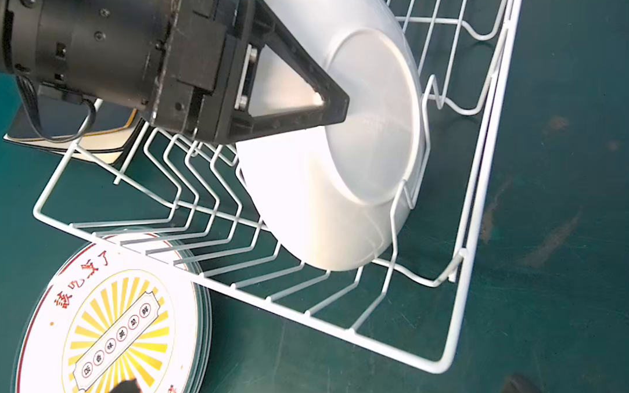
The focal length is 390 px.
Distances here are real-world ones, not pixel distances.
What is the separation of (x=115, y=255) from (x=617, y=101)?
18.54 inches

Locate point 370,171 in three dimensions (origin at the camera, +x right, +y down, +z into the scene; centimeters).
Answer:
(3.7, -1.7, 25.9)

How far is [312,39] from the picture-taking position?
0.746ft

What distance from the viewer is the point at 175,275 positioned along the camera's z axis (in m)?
0.37

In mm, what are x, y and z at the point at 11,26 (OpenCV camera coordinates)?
(-121, -63, 151)

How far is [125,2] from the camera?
0.527 feet

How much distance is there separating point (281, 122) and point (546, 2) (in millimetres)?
318

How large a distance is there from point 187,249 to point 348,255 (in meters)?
0.18

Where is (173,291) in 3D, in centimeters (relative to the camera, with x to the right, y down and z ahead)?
(-13.0, 8.0, 36.5)

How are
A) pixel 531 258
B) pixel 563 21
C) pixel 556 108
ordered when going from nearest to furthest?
pixel 531 258
pixel 556 108
pixel 563 21

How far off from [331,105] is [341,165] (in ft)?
0.13

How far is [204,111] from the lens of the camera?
0.568 feet

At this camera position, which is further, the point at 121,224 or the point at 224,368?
the point at 121,224

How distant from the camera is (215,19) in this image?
0.17 meters

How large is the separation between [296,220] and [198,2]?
12.1 centimetres

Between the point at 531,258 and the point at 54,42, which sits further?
the point at 531,258

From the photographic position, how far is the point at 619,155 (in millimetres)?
300

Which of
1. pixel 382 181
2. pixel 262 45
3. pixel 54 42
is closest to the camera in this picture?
pixel 54 42

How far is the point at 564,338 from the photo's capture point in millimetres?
274

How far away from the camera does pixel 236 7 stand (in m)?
0.17

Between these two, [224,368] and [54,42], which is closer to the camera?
[54,42]

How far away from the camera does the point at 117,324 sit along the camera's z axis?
1.223ft

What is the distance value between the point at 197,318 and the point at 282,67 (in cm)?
21.9
